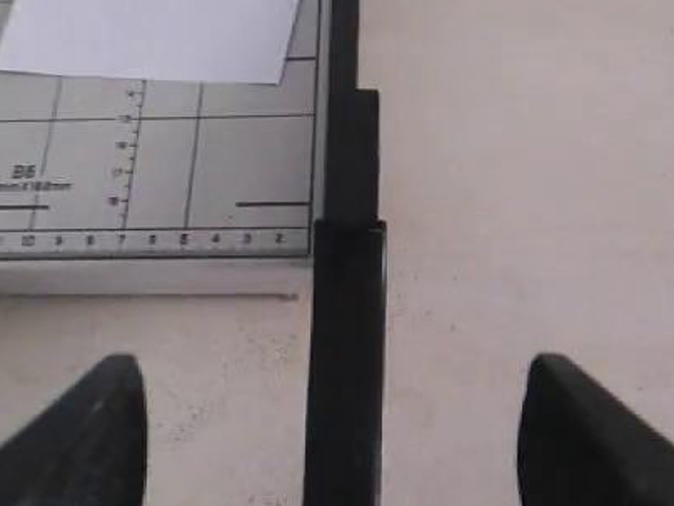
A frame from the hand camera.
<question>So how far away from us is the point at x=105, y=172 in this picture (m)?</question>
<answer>0.27 m</answer>
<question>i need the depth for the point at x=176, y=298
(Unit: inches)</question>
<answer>12 in</answer>
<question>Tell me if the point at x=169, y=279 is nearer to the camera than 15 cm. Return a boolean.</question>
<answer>false</answer>
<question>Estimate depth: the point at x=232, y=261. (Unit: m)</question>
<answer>0.26 m</answer>
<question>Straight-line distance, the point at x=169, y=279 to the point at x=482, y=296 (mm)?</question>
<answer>105 mm</answer>
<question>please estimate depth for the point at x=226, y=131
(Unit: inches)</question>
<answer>11 in</answer>
